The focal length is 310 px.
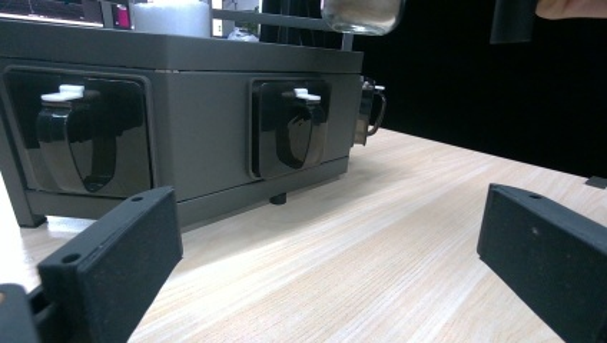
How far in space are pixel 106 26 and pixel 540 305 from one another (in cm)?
223.5

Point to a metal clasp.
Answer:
(371, 109)

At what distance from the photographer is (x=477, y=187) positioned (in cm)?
36.9

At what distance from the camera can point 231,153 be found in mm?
235

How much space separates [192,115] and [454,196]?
0.28m

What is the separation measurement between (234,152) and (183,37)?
0.09m

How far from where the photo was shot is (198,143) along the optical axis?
212 mm

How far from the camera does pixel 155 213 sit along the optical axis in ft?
0.26

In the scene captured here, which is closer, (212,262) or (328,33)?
(212,262)

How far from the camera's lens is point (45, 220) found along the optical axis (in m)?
0.23

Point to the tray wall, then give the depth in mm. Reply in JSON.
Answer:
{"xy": [201, 129], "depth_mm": 210}

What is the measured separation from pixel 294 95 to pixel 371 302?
0.515ft

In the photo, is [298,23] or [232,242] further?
[298,23]

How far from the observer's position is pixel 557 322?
7.3 cm

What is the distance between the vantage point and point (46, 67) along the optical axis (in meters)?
0.18

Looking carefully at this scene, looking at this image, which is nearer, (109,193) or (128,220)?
(128,220)

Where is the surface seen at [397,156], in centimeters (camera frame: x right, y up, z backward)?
(14.3, 2.4, -47.3)

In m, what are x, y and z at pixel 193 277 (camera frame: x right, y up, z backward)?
(-0.066, -0.064, -0.188)

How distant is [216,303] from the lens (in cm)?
17.0
